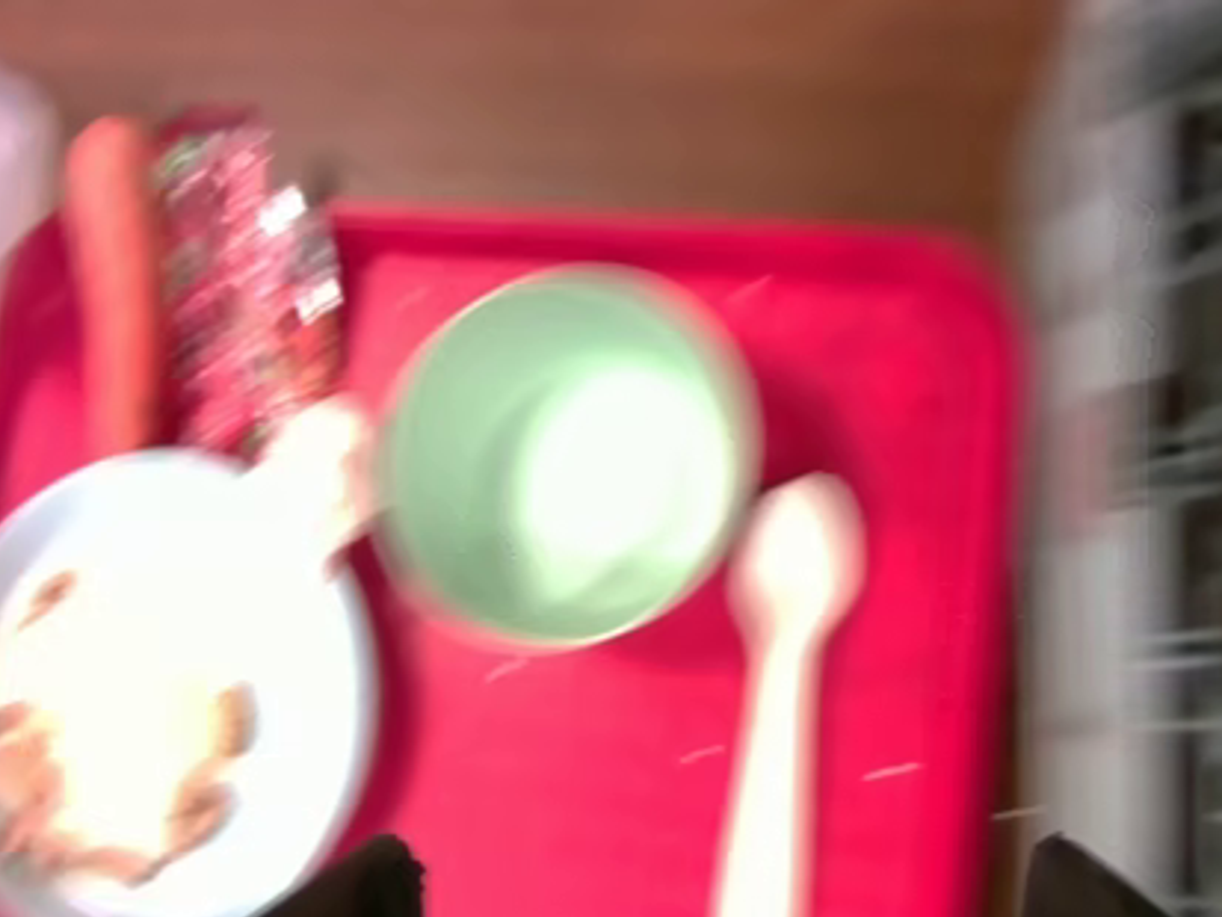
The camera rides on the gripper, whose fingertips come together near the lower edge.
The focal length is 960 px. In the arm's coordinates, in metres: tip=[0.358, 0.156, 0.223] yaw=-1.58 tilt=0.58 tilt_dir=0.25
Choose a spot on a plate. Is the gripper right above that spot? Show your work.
Plate: pixel (152, 519)
Spot straight below the gripper: (837, 722)
Offset right in the image ≈ -0.258 m
Offset up in the image ≈ 0.072 m
Image right, in the arm's axes = (cos(yaw), sin(yaw)) = (cos(-1.58), sin(-1.58)) = (-0.009, -1.000)
Image up, in the arm's axes = (-sin(yaw), cos(yaw)) = (1.000, -0.009)
Move = offset right · image right + offset up · image up = -0.258 · (-0.009, -1.000) + 0.072 · (1.000, -0.009) = (0.074, 0.257) m
Target = tip + move = (0.358, 0.156) + (0.074, 0.257) = (0.432, 0.413) m
Distance to move = √(0.074² + 0.257²) = 0.267 m
Lined up (within 0.02 m)? 0.267 ≥ 0.02, so no
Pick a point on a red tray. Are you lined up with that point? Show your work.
Red tray: pixel (545, 785)
Spot straight below the gripper: (837, 722)
Offset right in the image ≈ -0.102 m
Offset up in the image ≈ -0.024 m
Image right, in the arm's axes = (cos(yaw), sin(yaw)) = (cos(-1.58), sin(-1.58)) = (-0.009, -1.000)
Image up, in the arm's axes = (-sin(yaw), cos(yaw)) = (1.000, -0.009)
Move = offset right · image right + offset up · image up = -0.102 · (-0.009, -1.000) + (-0.024) · (1.000, -0.009) = (-0.023, 0.102) m
Target = tip + move = (0.358, 0.156) + (-0.023, 0.102) = (0.335, 0.258) m
Distance to move = √((-0.023)² + 0.102²) = 0.105 m
Lined up (within 0.02 m)? 0.105 ≥ 0.02, so no
